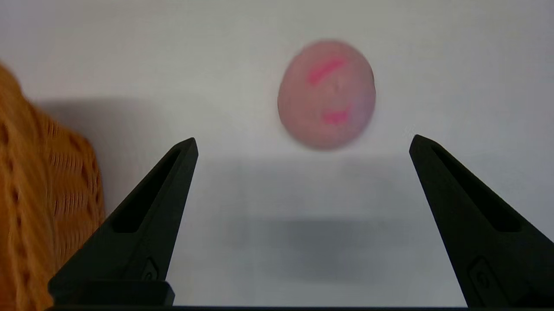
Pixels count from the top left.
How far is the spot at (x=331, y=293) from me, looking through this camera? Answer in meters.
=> 0.207 m.
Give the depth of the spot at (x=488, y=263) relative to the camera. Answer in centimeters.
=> 7.6 cm.
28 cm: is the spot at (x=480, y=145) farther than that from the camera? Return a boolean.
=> False
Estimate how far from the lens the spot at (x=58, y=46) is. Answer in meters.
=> 0.218 m.
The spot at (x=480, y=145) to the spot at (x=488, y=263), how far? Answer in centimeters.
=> 15.7 cm.
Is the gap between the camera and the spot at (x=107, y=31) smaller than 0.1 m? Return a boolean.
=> False
